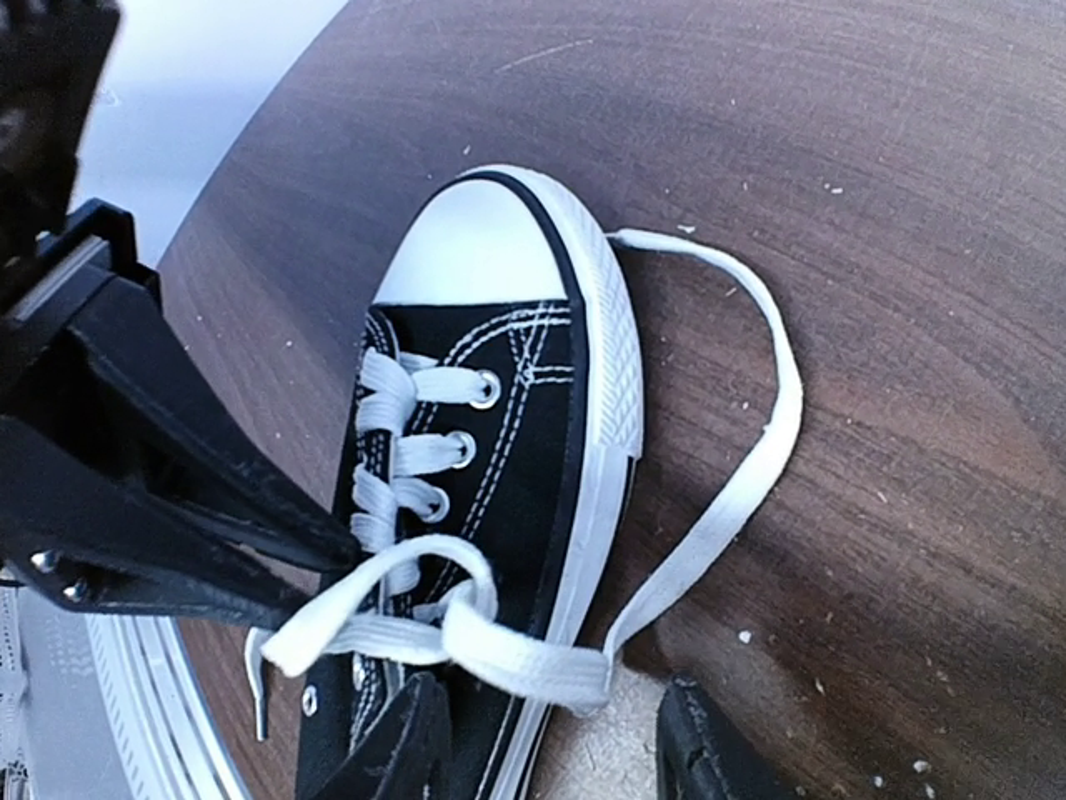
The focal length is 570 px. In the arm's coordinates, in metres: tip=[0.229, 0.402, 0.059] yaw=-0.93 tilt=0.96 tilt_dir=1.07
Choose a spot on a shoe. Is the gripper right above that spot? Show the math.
Shoe: pixel (493, 449)
Spot straight below the gripper: (644, 679)
Error right in the image ≈ -0.024 m
Error up in the image ≈ 0.057 m
Image right, in the arm's axes = (cos(yaw), sin(yaw)) = (cos(-0.93), sin(-0.93)) = (0.598, -0.802)
Image up, in the arm's axes = (-sin(yaw), cos(yaw)) = (0.802, 0.598)
Move = error right × image right + error up × image up = -0.024 × (0.598, -0.802) + 0.057 × (0.802, 0.598) = (0.031, 0.053) m
Goal = tip + move = (0.229, 0.402) + (0.031, 0.053) = (0.260, 0.455) m
Length of the move = √(0.031² + 0.053²) = 0.061 m
Lined up (within 0.02 m)? 0.061 ≥ 0.02, so no
